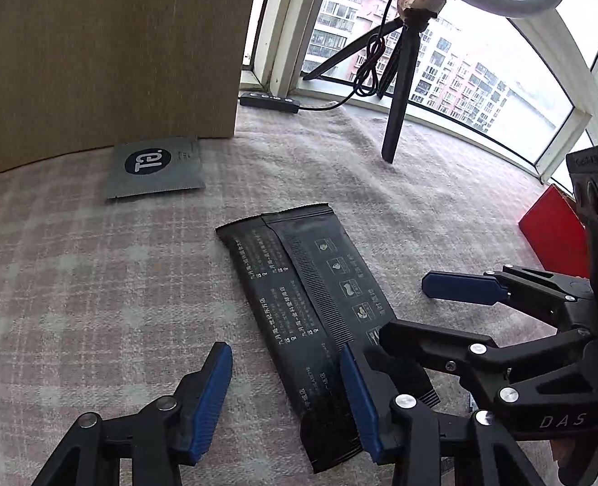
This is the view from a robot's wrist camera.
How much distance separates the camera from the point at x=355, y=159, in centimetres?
26.6 cm.
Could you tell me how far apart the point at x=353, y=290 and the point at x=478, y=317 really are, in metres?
0.118 m.
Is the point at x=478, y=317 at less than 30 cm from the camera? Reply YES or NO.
YES.
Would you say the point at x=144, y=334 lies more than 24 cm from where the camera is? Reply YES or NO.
NO.
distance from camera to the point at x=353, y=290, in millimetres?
148 mm.
